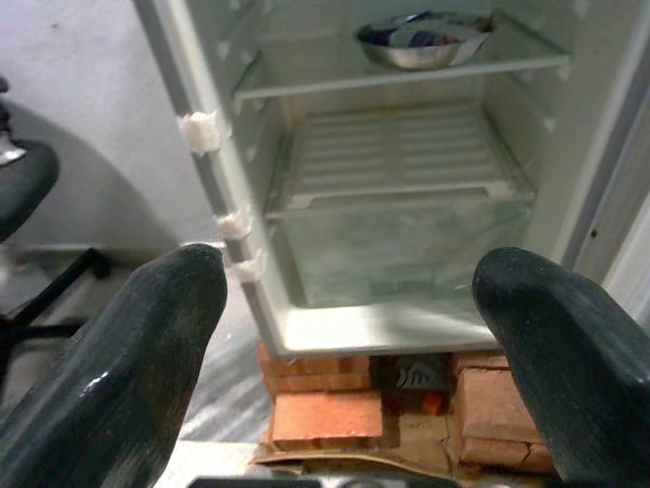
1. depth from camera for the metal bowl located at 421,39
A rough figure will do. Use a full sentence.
The metal bowl located at 421,39 sits 17 inches from the camera.
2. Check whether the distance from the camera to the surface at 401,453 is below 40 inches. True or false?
true
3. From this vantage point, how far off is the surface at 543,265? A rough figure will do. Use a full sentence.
The z-distance from the camera to the surface at 543,265 is 3 inches.
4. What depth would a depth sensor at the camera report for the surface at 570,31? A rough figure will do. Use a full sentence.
The distance between the lens and the surface at 570,31 is 17 inches.
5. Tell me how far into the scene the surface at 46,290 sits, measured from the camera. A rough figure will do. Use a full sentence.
The camera sees the surface at 46,290 at a depth of 42 inches.
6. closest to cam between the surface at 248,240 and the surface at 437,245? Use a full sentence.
For the surface at 248,240 versus the surface at 437,245, closer to the camera is the surface at 248,240.
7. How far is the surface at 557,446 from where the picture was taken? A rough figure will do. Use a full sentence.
In this image, the depth of the surface at 557,446 is roughly 3 inches.
